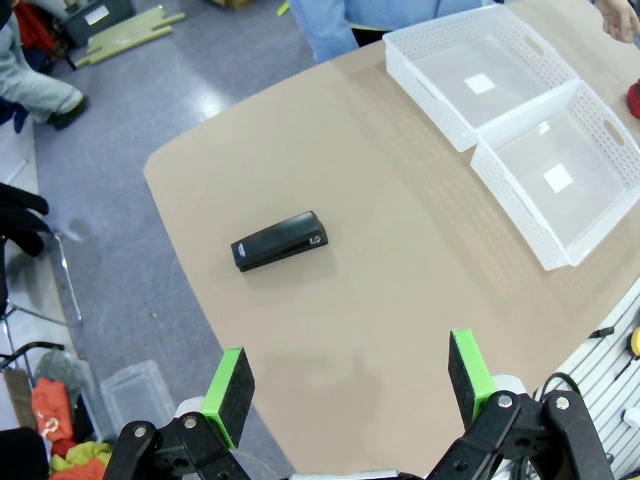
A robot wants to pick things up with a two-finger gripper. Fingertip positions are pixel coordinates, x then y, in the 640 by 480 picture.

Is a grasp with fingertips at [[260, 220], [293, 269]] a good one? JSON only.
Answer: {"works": true}

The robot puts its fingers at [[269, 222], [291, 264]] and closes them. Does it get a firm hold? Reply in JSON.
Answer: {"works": true}

